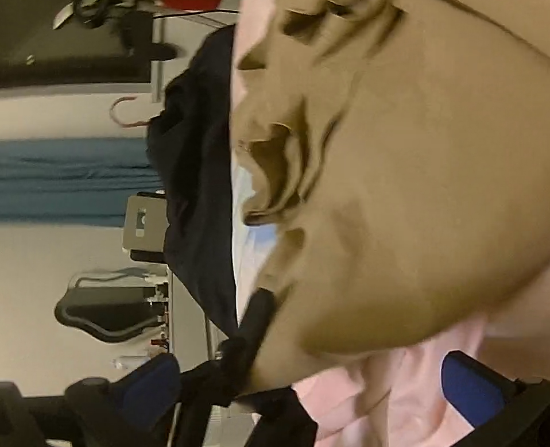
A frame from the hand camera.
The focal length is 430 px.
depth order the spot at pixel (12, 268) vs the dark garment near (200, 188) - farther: The spot at pixel (12, 268).
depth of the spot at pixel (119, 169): 2.12 meters.
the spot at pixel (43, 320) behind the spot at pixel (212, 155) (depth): 1.26 meters.
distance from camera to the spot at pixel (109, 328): 1.77 meters.
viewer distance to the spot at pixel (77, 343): 1.80 meters.
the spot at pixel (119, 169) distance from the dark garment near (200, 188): 1.69 meters.
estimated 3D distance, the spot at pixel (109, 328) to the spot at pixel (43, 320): 0.40 meters.
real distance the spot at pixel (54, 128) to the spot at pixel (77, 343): 1.06 meters.
